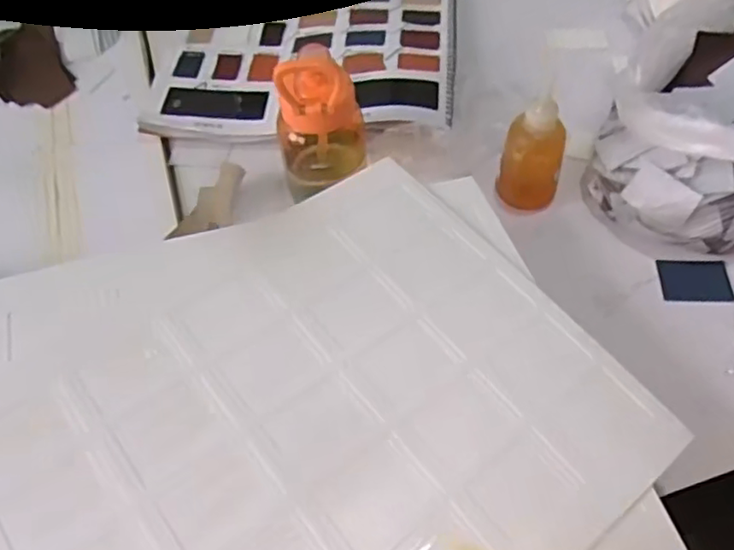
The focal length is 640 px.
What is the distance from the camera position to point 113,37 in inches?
33.69

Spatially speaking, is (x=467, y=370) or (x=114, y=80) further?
(x=114, y=80)

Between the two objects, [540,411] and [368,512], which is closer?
[368,512]

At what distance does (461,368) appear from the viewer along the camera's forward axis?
0.473 m

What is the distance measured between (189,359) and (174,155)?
14.12 inches

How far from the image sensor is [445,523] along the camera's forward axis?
0.412 metres

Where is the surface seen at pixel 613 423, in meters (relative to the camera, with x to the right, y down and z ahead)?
(0.181, 0.109, 0.468)

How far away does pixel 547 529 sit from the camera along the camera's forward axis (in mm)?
410

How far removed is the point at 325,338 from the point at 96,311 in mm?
178

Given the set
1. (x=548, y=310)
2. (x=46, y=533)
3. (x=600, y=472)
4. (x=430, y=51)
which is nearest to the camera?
(x=46, y=533)

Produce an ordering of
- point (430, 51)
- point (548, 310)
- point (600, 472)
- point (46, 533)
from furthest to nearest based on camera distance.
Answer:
point (430, 51)
point (548, 310)
point (600, 472)
point (46, 533)

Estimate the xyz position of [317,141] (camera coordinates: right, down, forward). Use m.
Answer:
(-0.051, -0.138, 0.657)

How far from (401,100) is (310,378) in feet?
1.244

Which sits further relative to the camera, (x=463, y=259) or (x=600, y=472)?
(x=463, y=259)

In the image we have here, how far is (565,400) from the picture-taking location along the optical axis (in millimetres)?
472

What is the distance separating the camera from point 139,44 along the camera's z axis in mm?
849

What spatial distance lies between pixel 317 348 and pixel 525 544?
19.6 centimetres

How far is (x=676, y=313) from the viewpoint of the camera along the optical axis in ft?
1.980

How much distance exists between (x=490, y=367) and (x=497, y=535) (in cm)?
11.9

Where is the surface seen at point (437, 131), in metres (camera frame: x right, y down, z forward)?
(0.075, -0.151, 0.668)

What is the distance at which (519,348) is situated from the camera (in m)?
0.490

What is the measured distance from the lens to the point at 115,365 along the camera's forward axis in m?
0.464

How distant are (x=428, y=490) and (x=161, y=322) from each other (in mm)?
234
